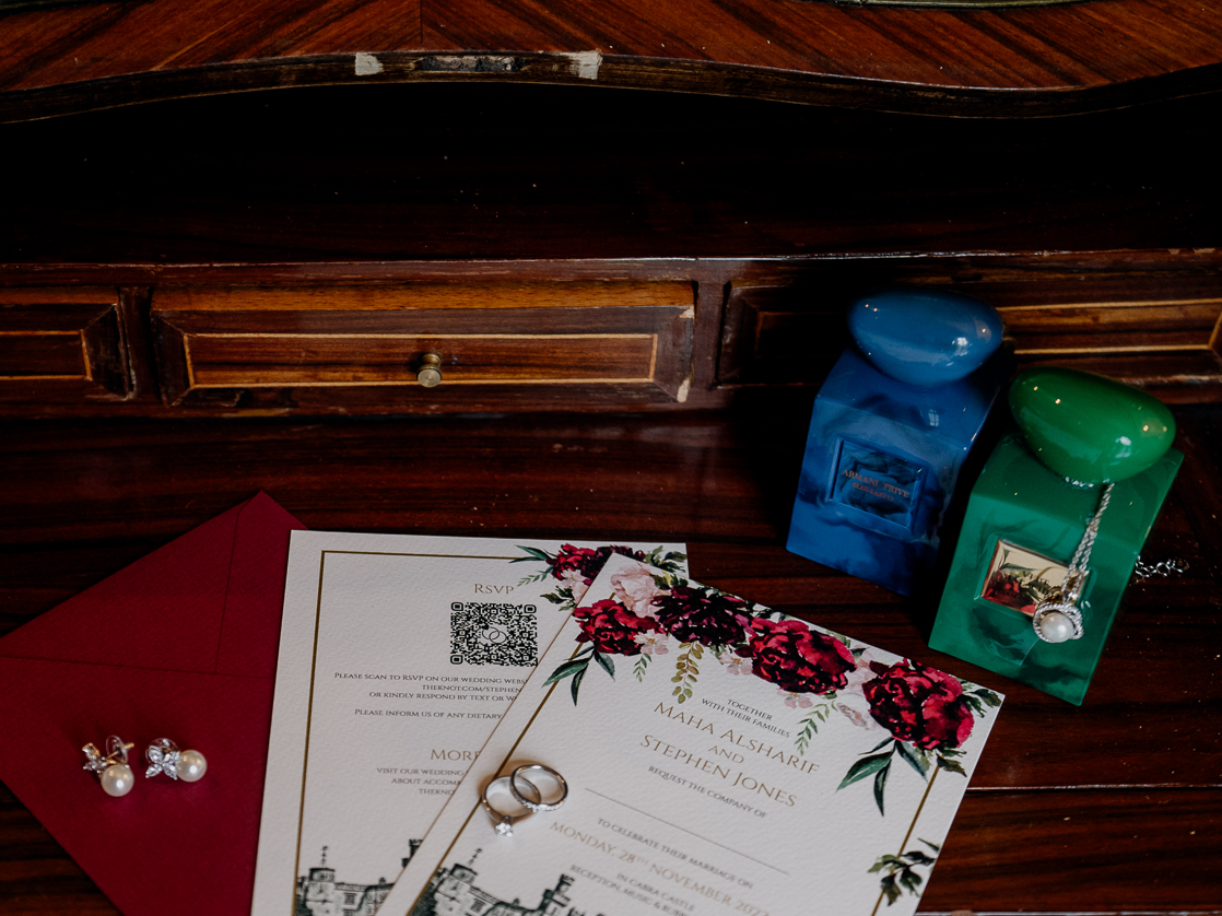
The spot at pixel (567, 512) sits 56.1cm from the camera.
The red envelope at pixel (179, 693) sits 51.4cm from the camera.
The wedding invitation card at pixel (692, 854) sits 47.5cm from the camera.
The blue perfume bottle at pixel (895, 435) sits 50.2cm from the camera.
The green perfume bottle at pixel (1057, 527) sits 47.5cm from the camera.
